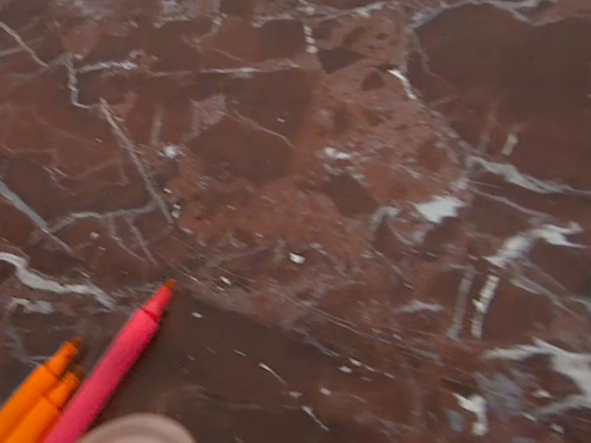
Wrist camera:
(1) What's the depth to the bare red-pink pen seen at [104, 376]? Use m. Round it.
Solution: The camera is 0.30 meters from the bare red-pink pen seen at [104, 376].
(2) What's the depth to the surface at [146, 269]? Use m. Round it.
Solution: The camera is 0.35 meters from the surface at [146, 269].
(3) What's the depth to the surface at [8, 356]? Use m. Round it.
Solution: The camera is 0.33 meters from the surface at [8, 356].
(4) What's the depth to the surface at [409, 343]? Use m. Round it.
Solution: The camera is 0.31 meters from the surface at [409, 343].
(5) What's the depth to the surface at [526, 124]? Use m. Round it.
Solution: The camera is 0.37 meters from the surface at [526, 124].
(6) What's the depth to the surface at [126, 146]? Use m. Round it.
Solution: The camera is 0.41 meters from the surface at [126, 146].
